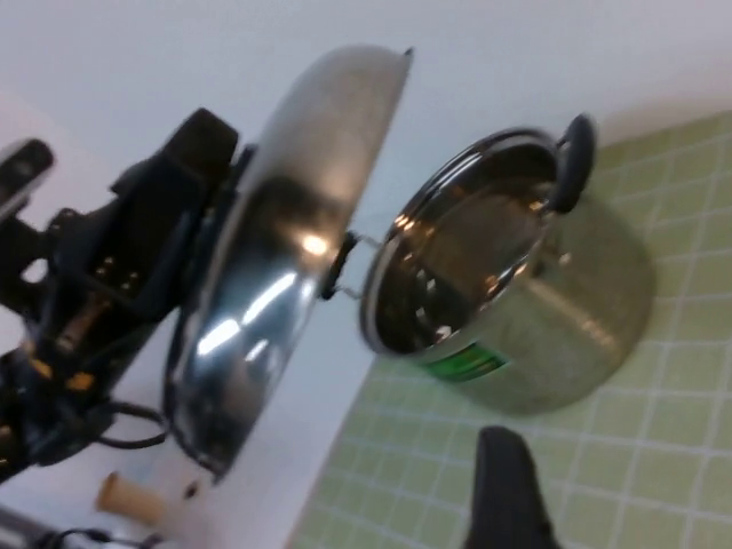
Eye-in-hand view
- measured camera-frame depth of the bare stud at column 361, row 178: No bare stud visible.
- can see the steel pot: Yes.
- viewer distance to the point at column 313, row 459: 0.800 metres.
